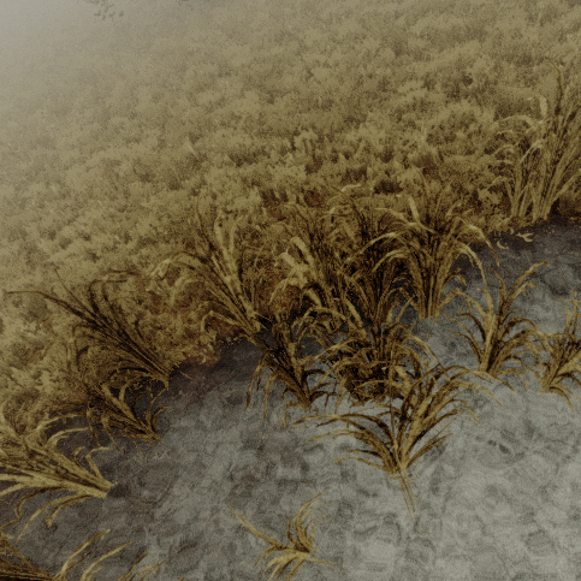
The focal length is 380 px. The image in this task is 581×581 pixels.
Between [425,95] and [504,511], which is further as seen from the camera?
[425,95]

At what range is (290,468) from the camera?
3853 mm

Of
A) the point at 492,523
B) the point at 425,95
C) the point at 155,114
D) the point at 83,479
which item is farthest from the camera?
the point at 155,114

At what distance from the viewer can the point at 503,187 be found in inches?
193

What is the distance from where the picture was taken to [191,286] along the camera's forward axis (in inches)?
199

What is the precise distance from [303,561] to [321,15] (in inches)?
469

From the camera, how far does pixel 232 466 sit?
4002 mm

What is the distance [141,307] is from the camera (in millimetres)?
5364

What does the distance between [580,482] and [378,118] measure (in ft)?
17.9

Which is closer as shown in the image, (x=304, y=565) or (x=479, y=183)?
(x=304, y=565)

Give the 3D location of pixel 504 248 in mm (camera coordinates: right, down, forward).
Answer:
(2489, -507, 4505)

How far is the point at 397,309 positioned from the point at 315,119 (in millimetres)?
4122

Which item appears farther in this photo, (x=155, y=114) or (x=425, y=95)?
(x=155, y=114)

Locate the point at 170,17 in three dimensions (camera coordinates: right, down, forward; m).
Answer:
(-5.02, -11.40, 14.92)

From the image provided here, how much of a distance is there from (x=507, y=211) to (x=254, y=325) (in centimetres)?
351

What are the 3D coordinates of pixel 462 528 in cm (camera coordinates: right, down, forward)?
(137, 188, 330)

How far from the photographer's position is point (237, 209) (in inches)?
236

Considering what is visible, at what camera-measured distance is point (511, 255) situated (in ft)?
14.9

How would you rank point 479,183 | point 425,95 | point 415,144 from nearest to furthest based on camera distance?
point 479,183 → point 415,144 → point 425,95

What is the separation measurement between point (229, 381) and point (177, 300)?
151cm

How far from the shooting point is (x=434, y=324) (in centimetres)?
432

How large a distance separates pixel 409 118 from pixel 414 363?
529cm

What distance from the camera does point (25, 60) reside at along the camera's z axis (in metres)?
17.8
